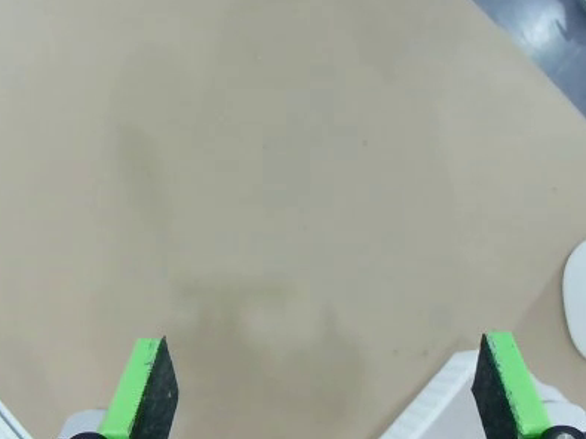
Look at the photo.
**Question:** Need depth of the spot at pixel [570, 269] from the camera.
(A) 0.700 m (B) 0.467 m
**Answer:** B

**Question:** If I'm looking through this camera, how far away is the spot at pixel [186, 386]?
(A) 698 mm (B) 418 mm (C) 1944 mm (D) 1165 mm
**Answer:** B

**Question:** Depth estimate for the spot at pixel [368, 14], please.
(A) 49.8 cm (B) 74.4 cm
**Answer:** A

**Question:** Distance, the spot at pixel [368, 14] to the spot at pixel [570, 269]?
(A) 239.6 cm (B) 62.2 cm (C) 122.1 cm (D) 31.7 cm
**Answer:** D

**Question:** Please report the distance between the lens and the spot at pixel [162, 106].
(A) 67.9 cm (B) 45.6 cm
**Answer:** B

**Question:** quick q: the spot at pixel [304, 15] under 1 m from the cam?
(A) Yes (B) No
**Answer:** A

